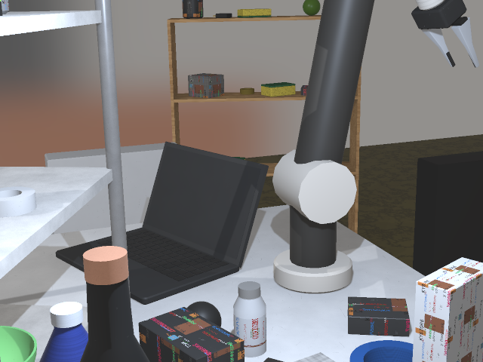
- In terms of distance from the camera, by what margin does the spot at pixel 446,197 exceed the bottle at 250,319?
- About 1651 mm further away.
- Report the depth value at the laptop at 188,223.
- Maybe 1342 mm.
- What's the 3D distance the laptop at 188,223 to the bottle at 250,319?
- ~444 mm
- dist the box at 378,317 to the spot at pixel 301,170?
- Approximately 258 mm.
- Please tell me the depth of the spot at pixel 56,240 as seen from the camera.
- Somewhere near 1412 mm.
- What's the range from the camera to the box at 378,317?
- Around 987 mm.
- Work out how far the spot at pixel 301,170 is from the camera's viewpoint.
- Looks like 1103 mm.
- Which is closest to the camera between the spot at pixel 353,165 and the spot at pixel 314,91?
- That would be the spot at pixel 314,91.
